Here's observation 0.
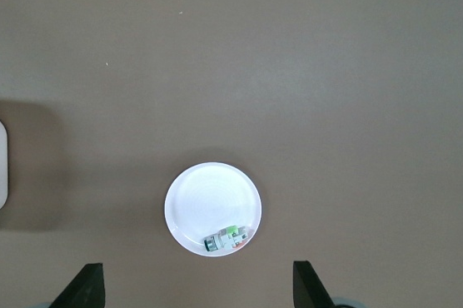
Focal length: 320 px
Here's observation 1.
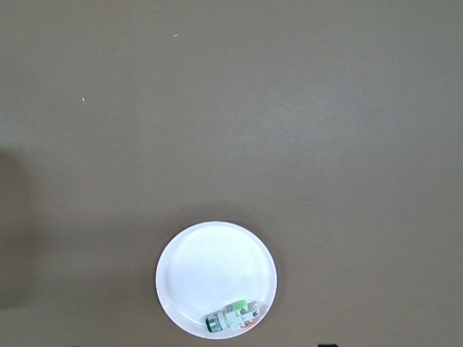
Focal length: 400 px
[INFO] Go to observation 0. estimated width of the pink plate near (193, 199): 18.3 centimeters
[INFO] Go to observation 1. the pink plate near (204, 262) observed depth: 62.4 centimeters
